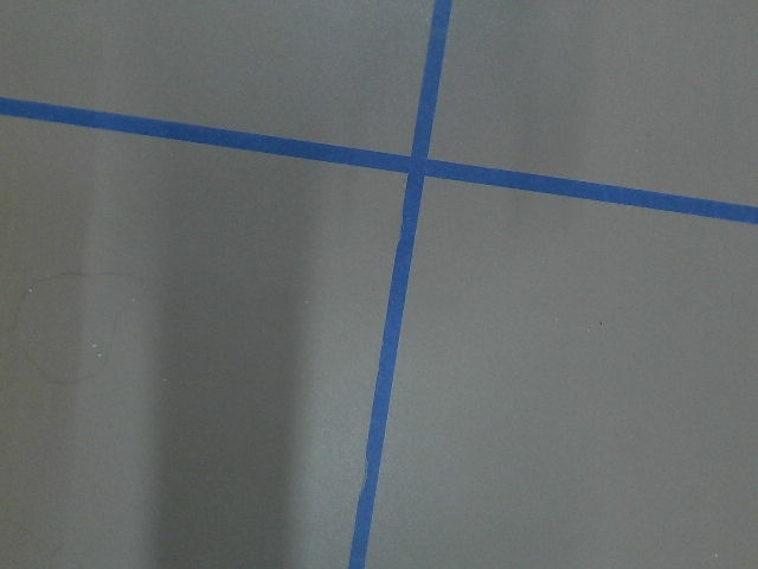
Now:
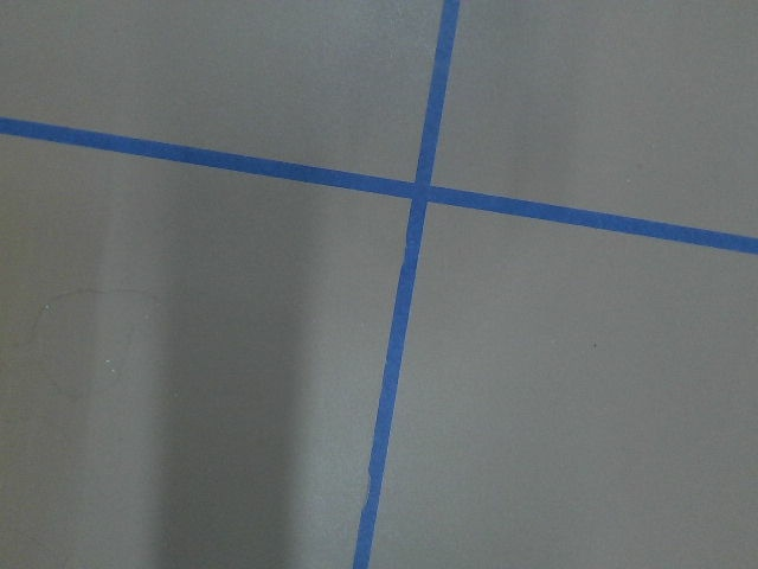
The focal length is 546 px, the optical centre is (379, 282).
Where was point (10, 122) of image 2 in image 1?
out of view
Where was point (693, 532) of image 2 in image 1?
[704, 432]
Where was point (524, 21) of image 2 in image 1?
out of view
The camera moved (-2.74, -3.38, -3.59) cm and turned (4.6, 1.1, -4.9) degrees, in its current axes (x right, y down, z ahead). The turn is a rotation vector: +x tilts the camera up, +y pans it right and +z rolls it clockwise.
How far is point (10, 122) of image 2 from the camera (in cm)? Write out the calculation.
In image 1: out of view, so can't triangulate
Depth ≈ 35.3 cm
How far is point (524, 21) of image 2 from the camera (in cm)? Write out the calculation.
In image 1: out of view, so can't triangulate
Depth ≈ 36.4 cm
